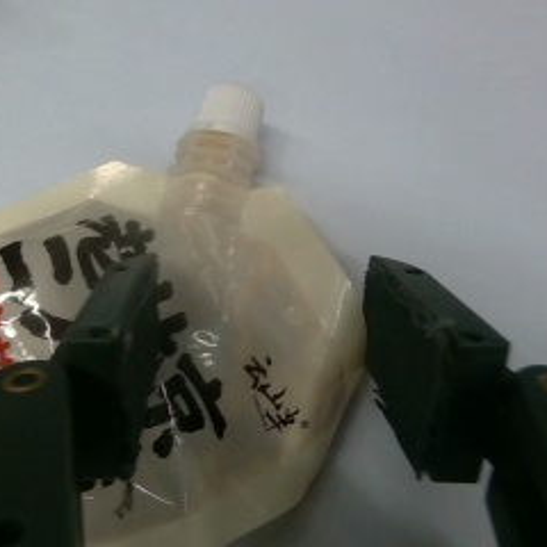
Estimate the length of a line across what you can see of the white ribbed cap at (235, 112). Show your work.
Physical size: about 1.4 cm
Endpoints: (204, 105), (260, 119)
Size in pixels = sqrt((260 - 204)^2 + (119 - 105)^2) = 58 px
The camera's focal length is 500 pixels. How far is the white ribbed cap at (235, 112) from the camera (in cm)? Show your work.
Depth = focal length * physical size / size in pixels = 500 * 1.4 / 58 = 12.1 cm
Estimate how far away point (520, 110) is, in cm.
14.0
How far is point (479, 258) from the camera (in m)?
0.118
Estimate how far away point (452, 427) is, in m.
0.069
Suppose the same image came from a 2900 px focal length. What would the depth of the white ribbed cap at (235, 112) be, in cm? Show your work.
Depth = focal length * physical size / size in pixels = 2900 * 1.4 / 58 = 70.0 cm
